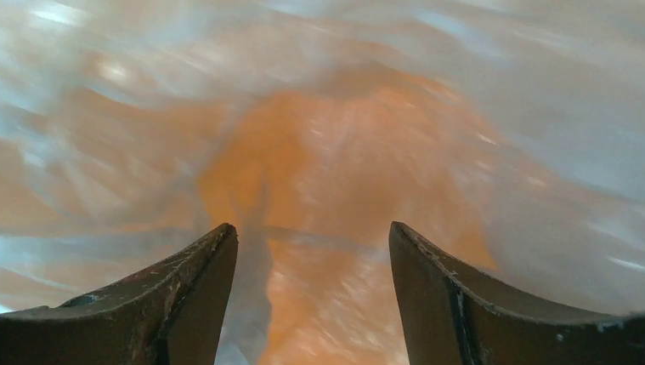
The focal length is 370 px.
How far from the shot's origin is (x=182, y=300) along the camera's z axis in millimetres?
90

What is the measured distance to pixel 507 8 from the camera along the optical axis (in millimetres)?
222

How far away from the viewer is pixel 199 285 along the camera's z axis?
10.2cm

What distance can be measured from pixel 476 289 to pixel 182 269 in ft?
0.234

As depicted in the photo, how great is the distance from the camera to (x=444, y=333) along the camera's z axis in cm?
8.6

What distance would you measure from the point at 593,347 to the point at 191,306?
86 millimetres

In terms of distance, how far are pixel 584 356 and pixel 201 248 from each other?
95 millimetres

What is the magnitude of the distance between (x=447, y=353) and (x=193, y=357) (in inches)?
2.57

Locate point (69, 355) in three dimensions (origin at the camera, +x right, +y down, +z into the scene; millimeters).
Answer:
(-35, 24, 51)

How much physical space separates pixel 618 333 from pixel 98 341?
0.069 m

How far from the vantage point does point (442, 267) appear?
0.097 metres

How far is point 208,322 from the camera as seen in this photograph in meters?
0.111

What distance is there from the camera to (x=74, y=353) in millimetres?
51

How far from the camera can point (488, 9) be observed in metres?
0.222

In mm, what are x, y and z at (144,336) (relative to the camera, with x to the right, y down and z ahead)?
(-34, 30, 70)

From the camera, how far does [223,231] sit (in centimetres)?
13.1

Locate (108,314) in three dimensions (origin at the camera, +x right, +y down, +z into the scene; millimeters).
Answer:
(-36, 22, 61)
